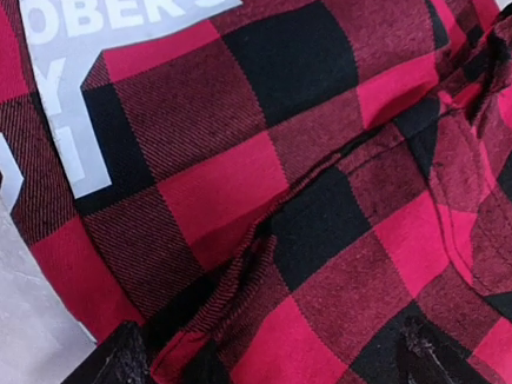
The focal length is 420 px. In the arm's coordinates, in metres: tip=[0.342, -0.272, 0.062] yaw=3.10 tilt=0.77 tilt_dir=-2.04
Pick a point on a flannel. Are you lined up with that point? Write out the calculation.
Flannel: pixel (343, 157)
Spot straight below the gripper: (240, 322)
Offset right in the image: about 0.040 m
Offset up in the image: about 0.053 m
Image right, in the arm's axes = (cos(yaw), sin(yaw)) = (cos(3.10), sin(3.10)) = (-0.999, 0.042)
Image up, in the arm's axes = (-sin(yaw), cos(yaw)) = (-0.042, -0.999)
Move = offset right * image right + offset up * image up = 0.040 * (-0.999, 0.042) + 0.053 * (-0.042, -0.999) = (-0.042, -0.051) m
New position = tip + move = (0.342, -0.272) + (-0.042, -0.051) = (0.300, -0.323) m
Distance to move = sqrt((-0.042)^2 + (-0.051)^2) = 0.066 m
Lined up (within 0.02 m)? 0.066 >= 0.02, so no
